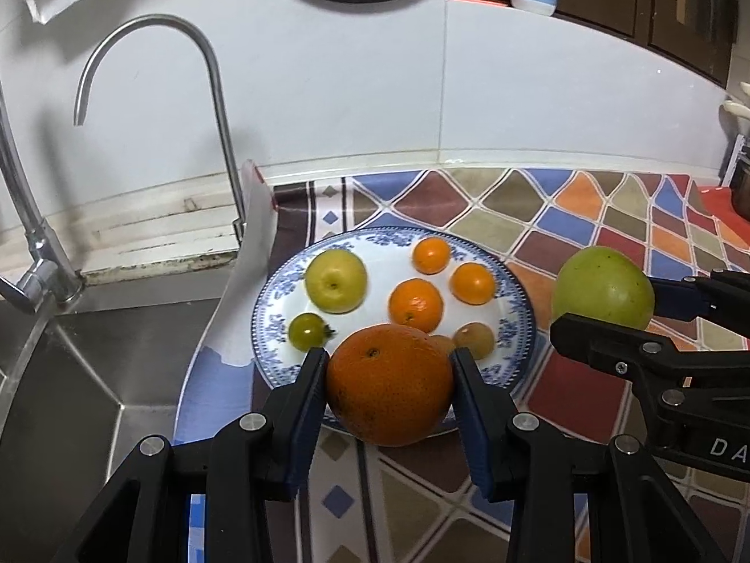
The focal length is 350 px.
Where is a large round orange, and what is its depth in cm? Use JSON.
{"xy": [387, 377], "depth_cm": 9.8}
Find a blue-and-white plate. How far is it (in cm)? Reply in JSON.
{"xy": [384, 248], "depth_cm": 33.4}
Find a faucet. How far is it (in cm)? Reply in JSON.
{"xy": [159, 19], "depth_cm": 15.6}
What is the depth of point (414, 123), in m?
0.378
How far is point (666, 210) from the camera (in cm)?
44.0
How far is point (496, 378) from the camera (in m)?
0.215
